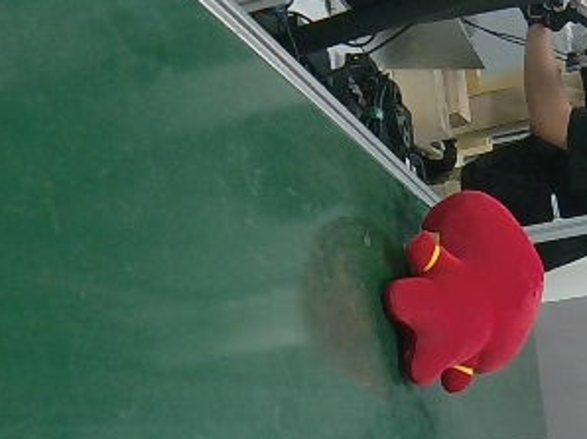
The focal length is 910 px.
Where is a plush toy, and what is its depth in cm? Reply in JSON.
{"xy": [465, 313], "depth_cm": 75.8}
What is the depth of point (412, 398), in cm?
75.3
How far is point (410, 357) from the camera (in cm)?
73.9
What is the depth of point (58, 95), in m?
0.326
